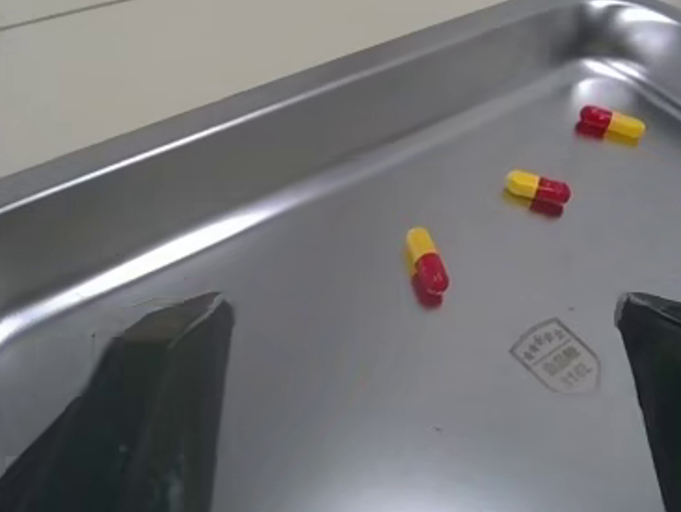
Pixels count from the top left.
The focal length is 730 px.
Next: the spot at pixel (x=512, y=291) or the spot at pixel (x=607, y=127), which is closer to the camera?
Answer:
the spot at pixel (x=512, y=291)
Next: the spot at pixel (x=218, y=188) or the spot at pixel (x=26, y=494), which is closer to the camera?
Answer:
the spot at pixel (x=26, y=494)
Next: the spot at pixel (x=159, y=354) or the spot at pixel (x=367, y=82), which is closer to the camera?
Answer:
the spot at pixel (x=159, y=354)
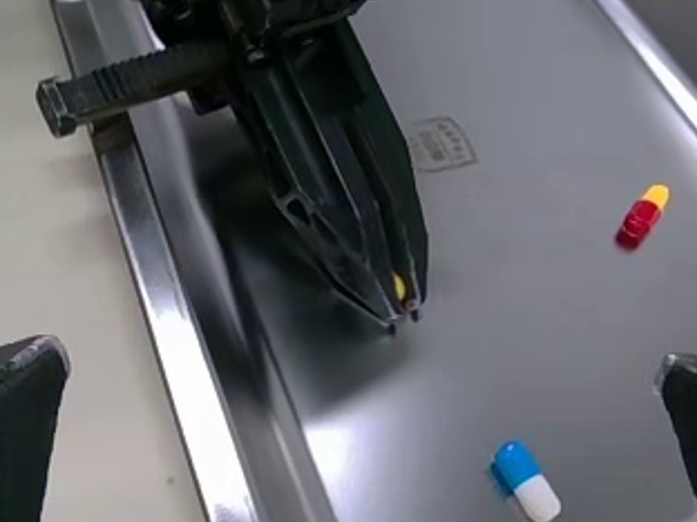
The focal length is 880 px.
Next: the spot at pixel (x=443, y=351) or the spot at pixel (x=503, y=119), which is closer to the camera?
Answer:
the spot at pixel (x=443, y=351)
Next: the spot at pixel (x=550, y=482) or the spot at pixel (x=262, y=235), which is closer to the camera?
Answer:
the spot at pixel (x=550, y=482)
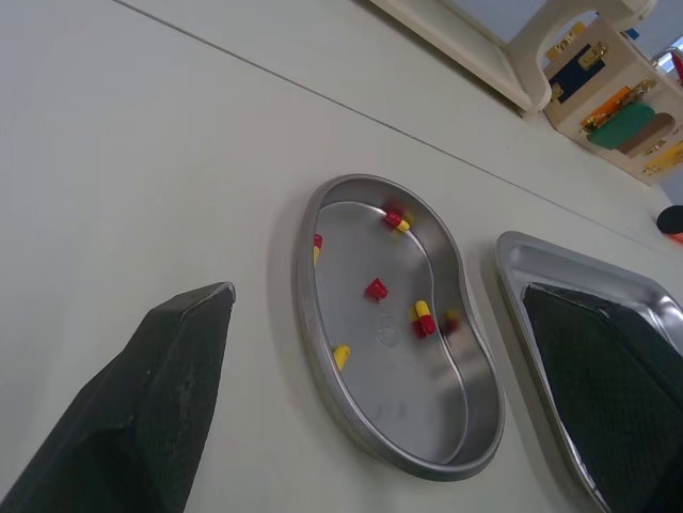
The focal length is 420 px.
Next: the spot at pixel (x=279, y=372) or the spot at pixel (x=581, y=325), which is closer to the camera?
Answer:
the spot at pixel (x=581, y=325)
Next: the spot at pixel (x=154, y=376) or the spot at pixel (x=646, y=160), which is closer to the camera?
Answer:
the spot at pixel (x=154, y=376)
